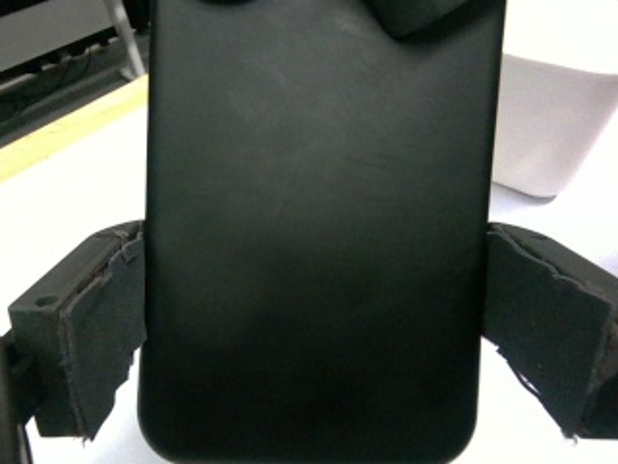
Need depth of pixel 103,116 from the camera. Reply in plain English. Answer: 436 mm or so.
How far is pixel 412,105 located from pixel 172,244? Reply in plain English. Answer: I'd say 58 mm.
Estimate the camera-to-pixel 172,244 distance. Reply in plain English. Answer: About 87 mm.
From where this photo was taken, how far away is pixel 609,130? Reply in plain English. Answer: 347 mm.
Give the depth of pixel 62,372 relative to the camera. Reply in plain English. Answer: Somewhere near 62 mm.
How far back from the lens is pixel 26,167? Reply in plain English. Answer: 383 mm or so.
